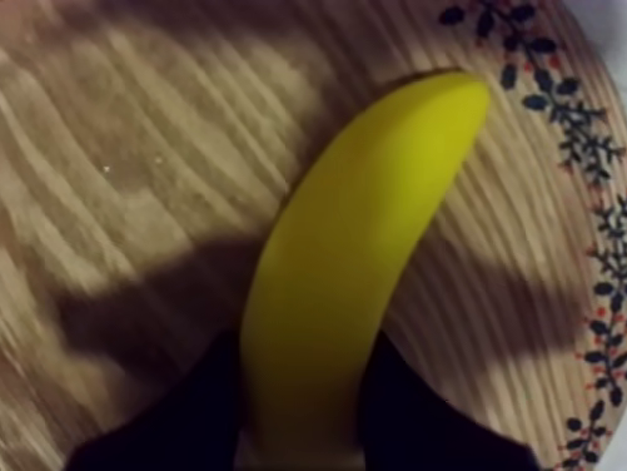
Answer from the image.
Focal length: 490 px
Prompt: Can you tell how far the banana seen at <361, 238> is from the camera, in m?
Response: About 0.099 m

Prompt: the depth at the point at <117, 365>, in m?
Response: About 0.136 m

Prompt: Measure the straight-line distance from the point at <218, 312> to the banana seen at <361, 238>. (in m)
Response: About 0.054 m

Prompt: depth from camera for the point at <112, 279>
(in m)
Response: About 0.130 m

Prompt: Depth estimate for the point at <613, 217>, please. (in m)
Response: About 0.126 m

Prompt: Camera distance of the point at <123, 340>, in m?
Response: About 0.135 m

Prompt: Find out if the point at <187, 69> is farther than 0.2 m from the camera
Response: No

